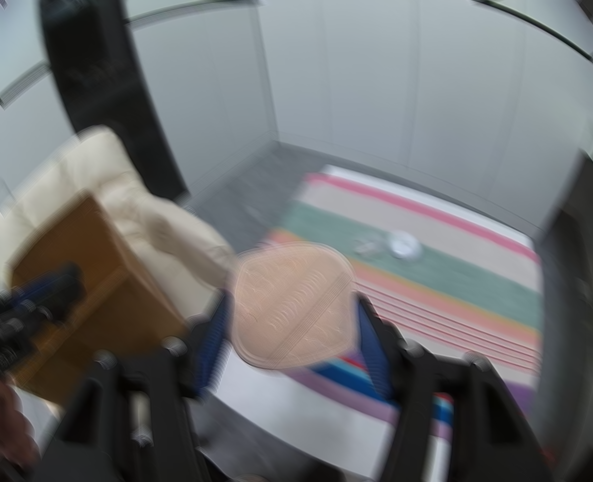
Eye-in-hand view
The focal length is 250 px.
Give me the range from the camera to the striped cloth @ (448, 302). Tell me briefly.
Roughly 13.1 inches.

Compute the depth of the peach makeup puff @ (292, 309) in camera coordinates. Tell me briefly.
Roughly 4.1 inches from the viewpoint.

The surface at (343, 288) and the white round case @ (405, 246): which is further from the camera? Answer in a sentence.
The white round case @ (405, 246) is deeper.

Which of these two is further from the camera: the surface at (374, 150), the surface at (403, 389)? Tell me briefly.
Probably the surface at (374, 150).

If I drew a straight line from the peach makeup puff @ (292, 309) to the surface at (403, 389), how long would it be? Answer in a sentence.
I'd say 2.3 inches.

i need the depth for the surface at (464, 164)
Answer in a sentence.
The camera is 37.3 inches from the surface at (464, 164).

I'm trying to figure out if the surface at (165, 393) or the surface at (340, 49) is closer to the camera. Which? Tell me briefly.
The surface at (165, 393), it seems.

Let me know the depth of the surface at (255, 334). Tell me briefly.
Somewhere near 3.9 inches.

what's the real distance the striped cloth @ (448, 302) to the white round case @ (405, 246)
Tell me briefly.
Roughly 4.8 inches.

